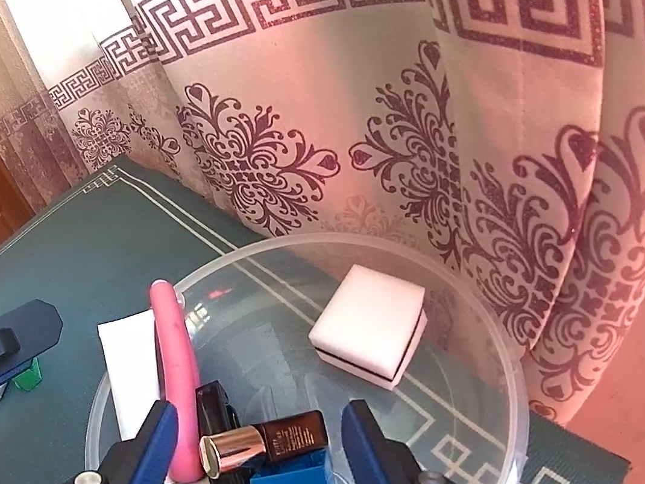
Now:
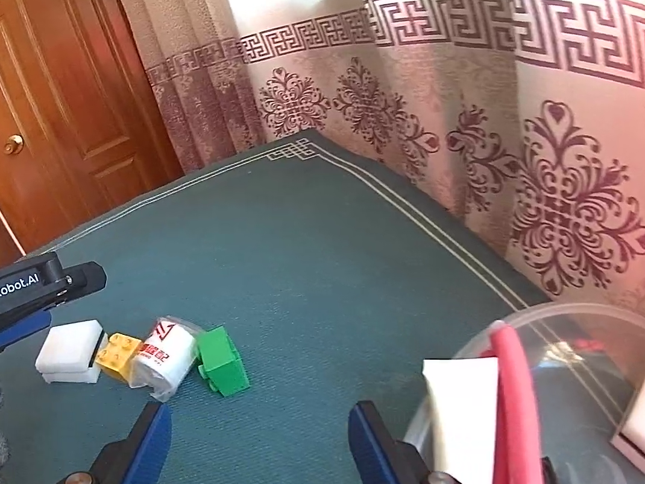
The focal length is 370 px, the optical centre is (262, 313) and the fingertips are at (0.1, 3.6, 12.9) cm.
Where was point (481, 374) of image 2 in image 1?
[143, 325]
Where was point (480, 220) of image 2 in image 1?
[222, 198]
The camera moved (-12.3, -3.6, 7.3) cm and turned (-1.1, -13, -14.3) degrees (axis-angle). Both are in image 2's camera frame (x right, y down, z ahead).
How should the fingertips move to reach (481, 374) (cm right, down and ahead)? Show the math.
Same point in image 1: (143, 325)
Lens distortion: too large to triangulate
Depth ≈ 14.6 cm
Right of the camera ≈ 10.1 cm
Down from the camera ≈ 2.8 cm
From the fingertips = (right, down, depth) - fingertips = (10.1, 2.8, 14.6) - (0.1, 3.6, 12.9) = (10.0, -0.8, 1.7) cm
Between the fingers? no
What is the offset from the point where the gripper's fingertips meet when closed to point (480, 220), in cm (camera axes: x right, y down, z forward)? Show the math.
Same point in image 1: (222, 198)
Lens distortion: too large to triangulate
Depth ≈ 27.7 cm
Right of the camera ≈ 19.2 cm
Down from the camera ≈ -8.1 cm
From the fingertips = (right, down, depth) - fingertips = (19.2, -8.1, 27.7) - (0.1, 3.6, 12.9) = (19.1, -11.7, 14.8) cm
Between the fingers? no
